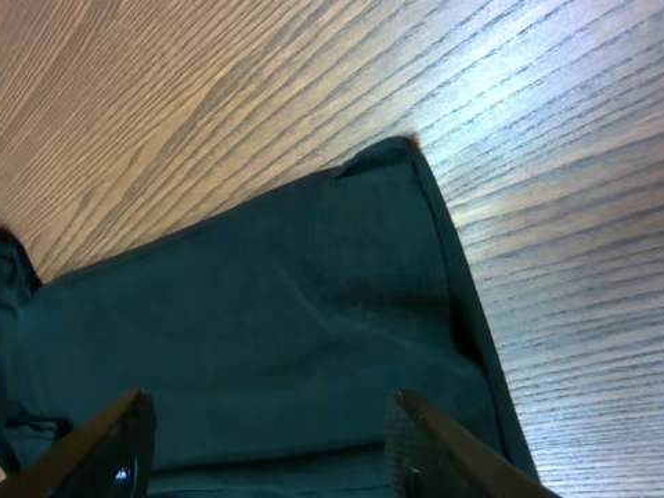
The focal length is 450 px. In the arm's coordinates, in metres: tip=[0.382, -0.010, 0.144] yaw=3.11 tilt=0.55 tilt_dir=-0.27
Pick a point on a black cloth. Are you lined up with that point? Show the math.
Black cloth: at (292, 310)
Going straight down, the gripper lands at: (429, 240)
Offset right in the picture ≈ -0.076 m
Offset up in the picture ≈ -0.058 m
Picture right, in the arm's axes = (cos(yaw), sin(yaw)) = (cos(3.11), sin(3.11)) = (-1.000, 0.032)
Picture up, in the arm's axes = (-sin(yaw), cos(yaw)) = (-0.032, -1.000)
Move = offset right × picture right + offset up × picture up = -0.076 × (-1.000, 0.032) + (-0.058) × (-0.032, -1.000) = (0.078, 0.056) m
New position = tip + move = (0.382, -0.010) + (0.078, 0.056) = (0.460, 0.046) m
Distance to move = √(0.078² + 0.056²) = 0.096 m
Lined up (within 0.02 m)? 0.096 ≥ 0.02, so no
